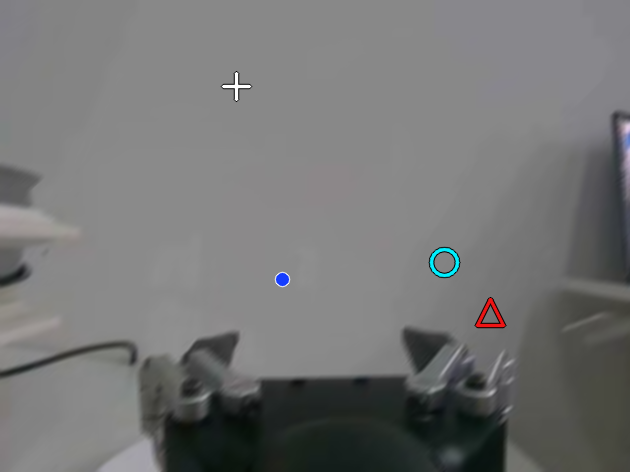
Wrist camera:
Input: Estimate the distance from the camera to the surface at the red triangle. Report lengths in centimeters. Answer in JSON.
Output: {"result_cm": 68.3}
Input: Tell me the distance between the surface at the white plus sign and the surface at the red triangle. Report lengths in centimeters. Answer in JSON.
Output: {"result_cm": 50.9}
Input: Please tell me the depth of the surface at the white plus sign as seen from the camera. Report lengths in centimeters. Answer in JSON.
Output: {"result_cm": 60.2}
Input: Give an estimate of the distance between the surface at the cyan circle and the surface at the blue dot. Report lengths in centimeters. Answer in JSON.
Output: {"result_cm": 24.9}
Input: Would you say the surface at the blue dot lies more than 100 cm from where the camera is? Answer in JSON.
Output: {"result": false}
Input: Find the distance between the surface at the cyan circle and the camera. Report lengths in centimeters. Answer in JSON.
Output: {"result_cm": 66.7}
